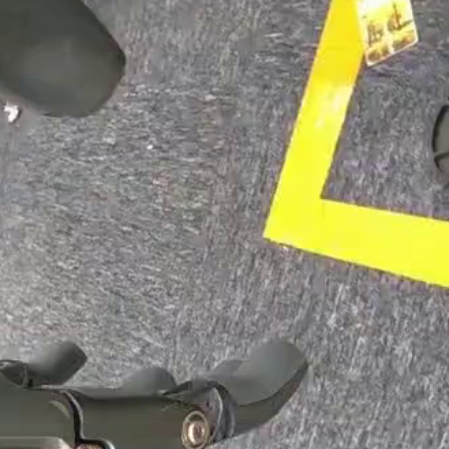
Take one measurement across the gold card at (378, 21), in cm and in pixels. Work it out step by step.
True span ≈ 5.6 cm
Edge pixels: (360, 25), (412, 14)
Span in the image = √((412 - 360)² + (25 - 14)²) = 53 px
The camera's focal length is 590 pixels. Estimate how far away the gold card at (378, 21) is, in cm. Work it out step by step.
Distance = focal length × true span / span in the image = 590 × 5.6 / 53 = 62.3 cm
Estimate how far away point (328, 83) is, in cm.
70.2
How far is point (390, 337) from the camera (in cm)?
61.0
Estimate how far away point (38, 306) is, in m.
1.073
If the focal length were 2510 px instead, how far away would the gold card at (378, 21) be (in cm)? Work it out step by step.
Distance = focal length × true span / span in the image = 2510 × 5.6 / 53 = 265.2 cm
